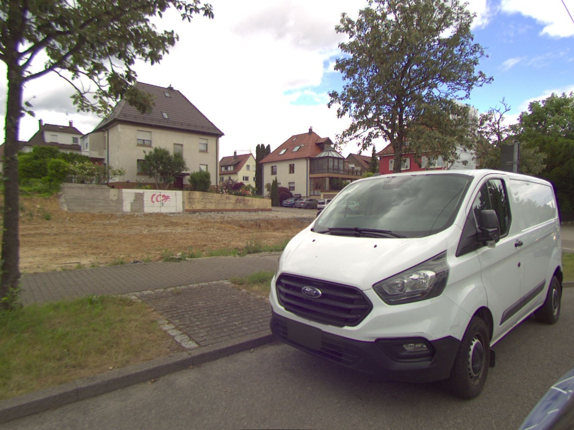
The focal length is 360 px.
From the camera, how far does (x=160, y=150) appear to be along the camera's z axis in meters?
32.6

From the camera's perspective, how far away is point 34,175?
106 feet

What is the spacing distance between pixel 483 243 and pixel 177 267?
5.73 m

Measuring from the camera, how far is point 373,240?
314cm

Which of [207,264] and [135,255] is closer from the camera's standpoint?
[207,264]

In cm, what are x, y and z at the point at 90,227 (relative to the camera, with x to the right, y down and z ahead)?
(-935, 58, 1666)

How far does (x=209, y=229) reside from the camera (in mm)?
16565

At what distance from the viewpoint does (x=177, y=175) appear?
3739cm

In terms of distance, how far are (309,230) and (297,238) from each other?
18cm

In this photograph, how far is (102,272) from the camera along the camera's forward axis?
659 centimetres

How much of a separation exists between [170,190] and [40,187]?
10.3 m

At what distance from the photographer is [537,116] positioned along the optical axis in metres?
38.4

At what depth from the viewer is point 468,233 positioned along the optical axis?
10.0 feet

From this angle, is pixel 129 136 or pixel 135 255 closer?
pixel 135 255

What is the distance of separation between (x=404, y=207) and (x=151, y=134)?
35.0 m

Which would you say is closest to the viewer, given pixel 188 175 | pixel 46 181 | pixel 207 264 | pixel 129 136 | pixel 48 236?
pixel 207 264

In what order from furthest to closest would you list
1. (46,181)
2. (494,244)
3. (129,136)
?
1. (129,136)
2. (46,181)
3. (494,244)

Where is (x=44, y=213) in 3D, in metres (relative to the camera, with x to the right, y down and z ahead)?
(-13.41, -0.08, 19.29)

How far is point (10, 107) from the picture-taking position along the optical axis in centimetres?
368

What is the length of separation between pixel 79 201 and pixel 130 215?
3976 millimetres

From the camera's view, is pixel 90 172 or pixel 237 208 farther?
pixel 237 208

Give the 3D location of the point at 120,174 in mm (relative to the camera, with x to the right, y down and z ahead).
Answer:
(-14706, -3421, 30890)

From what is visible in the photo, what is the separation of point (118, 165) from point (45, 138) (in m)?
28.1
